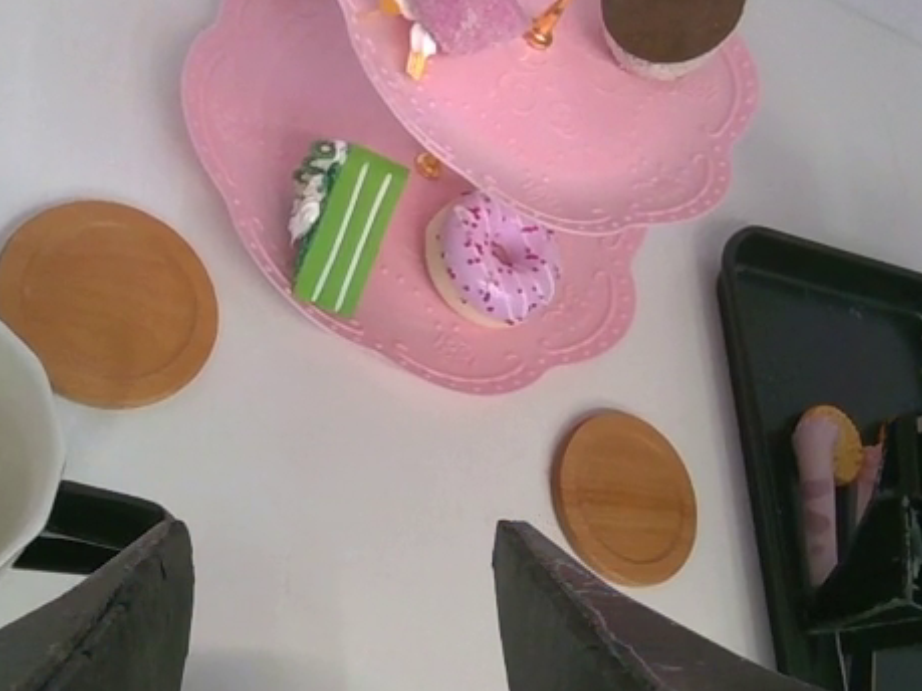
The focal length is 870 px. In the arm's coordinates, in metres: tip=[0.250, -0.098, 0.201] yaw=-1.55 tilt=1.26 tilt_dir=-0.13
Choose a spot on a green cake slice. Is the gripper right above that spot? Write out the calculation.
Green cake slice: pixel (368, 181)
Going straight down, the gripper lands at: (123, 651)
Gap right in the picture ≈ 0.078 m
Gap up in the picture ≈ 0.193 m
Picture right, in the arm's axes = (cos(yaw), sin(yaw)) = (cos(-1.55), sin(-1.55)) = (0.021, -1.000)
Picture up, in the arm's axes = (-sin(yaw), cos(yaw)) = (1.000, 0.021)
Move = gap right × picture right + gap up × picture up = 0.078 × (0.021, -1.000) + 0.193 × (1.000, 0.021) = (0.195, -0.074) m
Target = tip + move = (0.250, -0.098) + (0.195, -0.074) = (0.445, -0.172) m
Length of the move = √(0.195² + (-0.074)²) = 0.209 m
Lined up (within 0.02 m)? 0.209 ≥ 0.02, so no
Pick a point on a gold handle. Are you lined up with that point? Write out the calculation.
Gold handle: pixel (545, 21)
Going straight down, the gripper lands at: (123, 651)
Gap right in the picture ≈ 0.124 m
Gap up in the picture ≈ 0.238 m
Picture right, in the arm's axes = (cos(yaw), sin(yaw)) = (cos(-1.55), sin(-1.55)) = (0.021, -1.000)
Picture up, in the arm's axes = (-sin(yaw), cos(yaw)) = (1.000, 0.021)
Move = gap right × picture right + gap up × picture up = 0.124 × (0.021, -1.000) + 0.238 × (1.000, 0.021) = (0.241, -0.119) m
Target = tip + move = (0.250, -0.098) + (0.241, -0.119) = (0.491, -0.217) m
Length of the move = √(0.241² + (-0.119)²) = 0.269 m
Lined up (within 0.02 m)? 0.269 ≥ 0.02, so no
